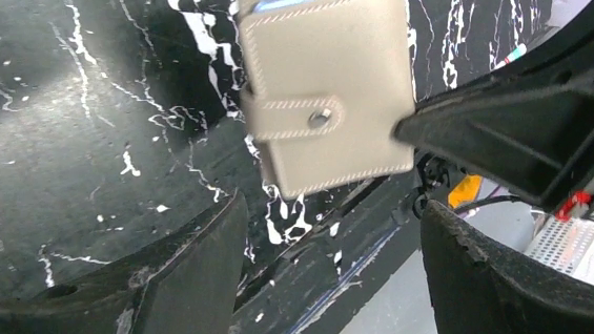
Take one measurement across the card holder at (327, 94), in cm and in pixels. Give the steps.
Actual size ≈ 7.7 cm
Opposite edges: (243, 89), (411, 77)
Size in the image = sqrt((411 - 243)^2 + (89 - 77)^2) = 168 px
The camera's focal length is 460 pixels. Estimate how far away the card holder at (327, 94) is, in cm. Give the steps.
Distance = focal length * actual size / size in the image = 460 * 7.7 / 168 = 21.1 cm
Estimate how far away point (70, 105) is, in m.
0.215
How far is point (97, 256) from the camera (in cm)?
24.4
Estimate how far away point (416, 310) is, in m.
0.559
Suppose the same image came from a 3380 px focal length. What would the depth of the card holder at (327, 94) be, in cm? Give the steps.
Distance = focal length * actual size / size in the image = 3380 * 7.7 / 168 = 154.9 cm
